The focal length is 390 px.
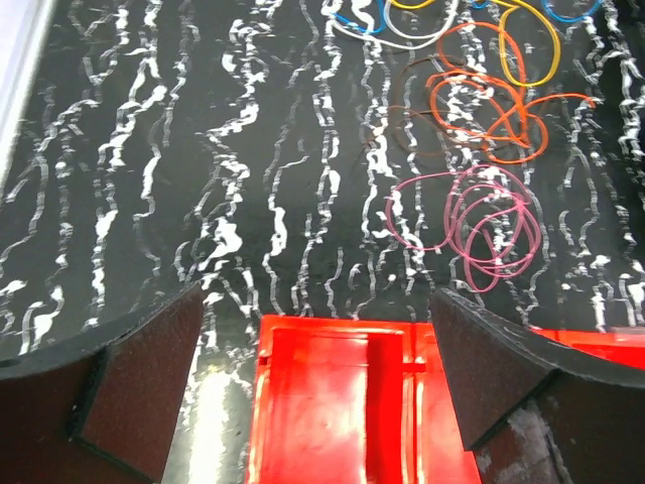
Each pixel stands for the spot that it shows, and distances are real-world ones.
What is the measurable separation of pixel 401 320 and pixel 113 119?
14.96 inches

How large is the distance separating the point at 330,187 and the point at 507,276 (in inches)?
8.30

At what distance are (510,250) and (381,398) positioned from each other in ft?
0.689

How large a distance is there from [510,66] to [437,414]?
42.8cm

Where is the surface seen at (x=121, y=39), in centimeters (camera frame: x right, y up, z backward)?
(-24.1, 24.5, -46.2)

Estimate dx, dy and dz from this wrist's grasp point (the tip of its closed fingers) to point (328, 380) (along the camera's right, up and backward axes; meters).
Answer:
(0.006, -0.108, -0.221)

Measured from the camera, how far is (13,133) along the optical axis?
41.9 cm

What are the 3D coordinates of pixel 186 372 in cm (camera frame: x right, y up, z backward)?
(-4.6, -4.3, -13.2)

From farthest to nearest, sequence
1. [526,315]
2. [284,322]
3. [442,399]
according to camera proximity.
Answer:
[526,315], [442,399], [284,322]

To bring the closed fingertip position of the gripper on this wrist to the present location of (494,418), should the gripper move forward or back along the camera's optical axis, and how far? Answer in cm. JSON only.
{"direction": "back", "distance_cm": 5.1}

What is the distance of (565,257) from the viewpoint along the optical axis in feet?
1.397

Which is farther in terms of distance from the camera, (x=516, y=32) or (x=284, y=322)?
(x=516, y=32)

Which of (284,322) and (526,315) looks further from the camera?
(526,315)

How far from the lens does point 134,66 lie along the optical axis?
0.454 metres

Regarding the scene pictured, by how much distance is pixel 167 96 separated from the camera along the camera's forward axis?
0.445 m

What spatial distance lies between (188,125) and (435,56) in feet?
1.027

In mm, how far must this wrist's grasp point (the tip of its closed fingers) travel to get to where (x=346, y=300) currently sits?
249

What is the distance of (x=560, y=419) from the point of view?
0.072m

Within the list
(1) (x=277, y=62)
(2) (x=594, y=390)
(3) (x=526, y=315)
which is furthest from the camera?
(1) (x=277, y=62)

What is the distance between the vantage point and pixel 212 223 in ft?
1.336

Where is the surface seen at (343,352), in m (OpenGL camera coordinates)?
(0.018, -0.103, -0.378)

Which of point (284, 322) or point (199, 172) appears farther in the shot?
point (199, 172)

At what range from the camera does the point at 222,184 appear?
0.420m

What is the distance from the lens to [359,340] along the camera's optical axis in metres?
0.383

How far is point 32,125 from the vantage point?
1.388ft

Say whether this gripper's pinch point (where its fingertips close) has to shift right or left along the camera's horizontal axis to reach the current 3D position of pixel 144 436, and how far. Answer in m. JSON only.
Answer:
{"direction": "left", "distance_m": 0.044}

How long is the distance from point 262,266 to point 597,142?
42.6 cm
